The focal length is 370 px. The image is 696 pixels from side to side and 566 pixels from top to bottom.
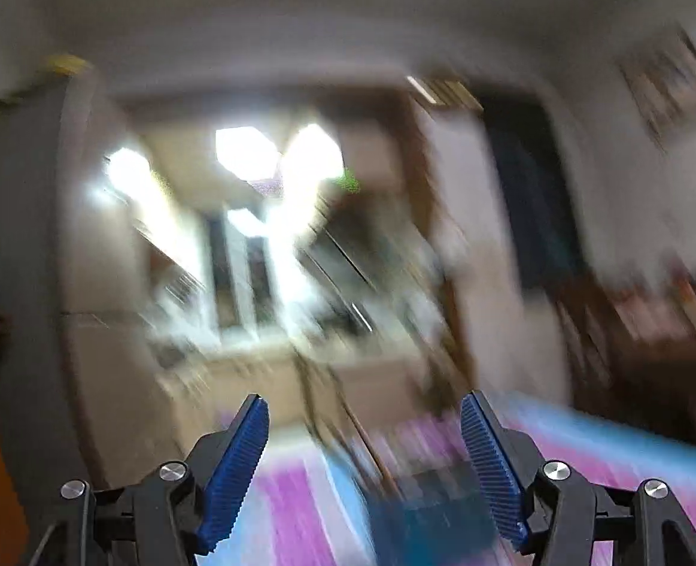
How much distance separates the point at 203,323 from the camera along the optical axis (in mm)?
3341

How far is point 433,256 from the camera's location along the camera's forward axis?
1658 millimetres

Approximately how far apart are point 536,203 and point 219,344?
2909mm

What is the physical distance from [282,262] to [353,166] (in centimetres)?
198.7

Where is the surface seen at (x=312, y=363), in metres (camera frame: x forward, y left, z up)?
(2.292, 0.225, -0.505)

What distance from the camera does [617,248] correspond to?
77.45 inches

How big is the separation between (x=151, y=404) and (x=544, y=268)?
2100 millimetres

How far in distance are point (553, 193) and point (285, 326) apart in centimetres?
271.2

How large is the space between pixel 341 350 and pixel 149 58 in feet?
6.027

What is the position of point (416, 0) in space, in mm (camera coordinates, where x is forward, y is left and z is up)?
(1534, -344, 1531)

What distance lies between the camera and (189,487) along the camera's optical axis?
71 millimetres

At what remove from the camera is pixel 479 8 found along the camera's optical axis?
62.66 inches

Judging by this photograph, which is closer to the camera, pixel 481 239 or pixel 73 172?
pixel 73 172

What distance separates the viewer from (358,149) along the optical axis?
1925mm

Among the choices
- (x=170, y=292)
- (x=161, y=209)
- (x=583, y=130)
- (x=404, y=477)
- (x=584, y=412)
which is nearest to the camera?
(x=404, y=477)

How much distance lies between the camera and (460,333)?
1.636m

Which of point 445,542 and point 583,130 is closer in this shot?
point 445,542

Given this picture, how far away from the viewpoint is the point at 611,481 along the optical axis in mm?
352

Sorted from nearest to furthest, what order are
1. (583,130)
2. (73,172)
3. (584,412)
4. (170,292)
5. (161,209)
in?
(73,172)
(584,412)
(583,130)
(161,209)
(170,292)

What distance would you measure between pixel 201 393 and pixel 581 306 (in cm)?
250.8

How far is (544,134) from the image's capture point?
2.146 metres

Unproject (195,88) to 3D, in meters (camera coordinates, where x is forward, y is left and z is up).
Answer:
(1.441, 0.711, 0.904)

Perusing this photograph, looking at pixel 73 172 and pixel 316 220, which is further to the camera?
pixel 316 220
